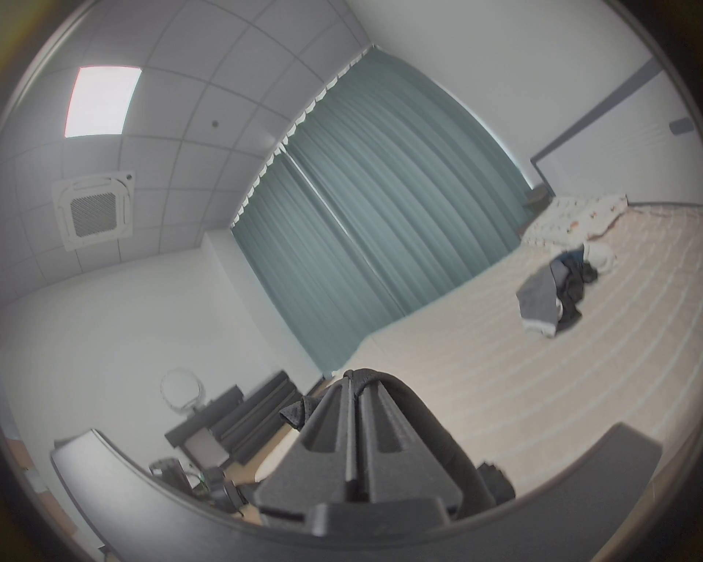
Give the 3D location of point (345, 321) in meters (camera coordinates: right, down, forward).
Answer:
(-0.059, 0.497, 2.318)

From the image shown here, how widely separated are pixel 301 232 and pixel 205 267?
180.0 cm

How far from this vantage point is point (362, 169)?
175.9cm

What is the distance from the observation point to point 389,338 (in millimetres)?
1387

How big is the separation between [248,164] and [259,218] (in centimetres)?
77.2

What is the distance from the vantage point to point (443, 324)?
0.989 meters

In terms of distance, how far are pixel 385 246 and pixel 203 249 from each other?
9.356ft

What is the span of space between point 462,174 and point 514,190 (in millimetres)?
493

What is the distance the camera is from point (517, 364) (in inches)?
16.22

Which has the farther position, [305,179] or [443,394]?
[305,179]

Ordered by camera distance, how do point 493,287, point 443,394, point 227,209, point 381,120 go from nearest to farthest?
point 443,394, point 493,287, point 381,120, point 227,209

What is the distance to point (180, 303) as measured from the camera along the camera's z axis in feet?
6.840

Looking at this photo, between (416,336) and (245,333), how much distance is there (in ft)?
8.085

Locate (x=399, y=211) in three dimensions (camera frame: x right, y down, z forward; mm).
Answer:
(469, -668, 1727)

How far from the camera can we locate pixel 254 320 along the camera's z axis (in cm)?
244.9

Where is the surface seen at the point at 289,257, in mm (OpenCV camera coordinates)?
(-804, -318, 2437)

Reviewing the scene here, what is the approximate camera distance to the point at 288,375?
2.388 metres

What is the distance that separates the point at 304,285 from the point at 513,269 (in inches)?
86.43

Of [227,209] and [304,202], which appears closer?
[304,202]

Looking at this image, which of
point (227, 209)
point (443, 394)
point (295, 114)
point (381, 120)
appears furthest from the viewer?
point (227, 209)

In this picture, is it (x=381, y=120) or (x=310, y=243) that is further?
(x=310, y=243)

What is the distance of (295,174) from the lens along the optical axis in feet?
6.852

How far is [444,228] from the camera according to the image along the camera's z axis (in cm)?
159.5
